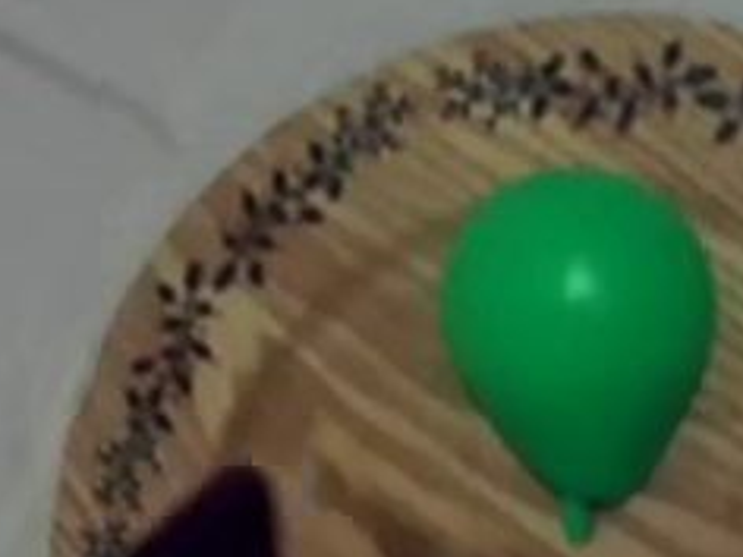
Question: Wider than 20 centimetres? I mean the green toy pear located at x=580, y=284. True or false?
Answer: False

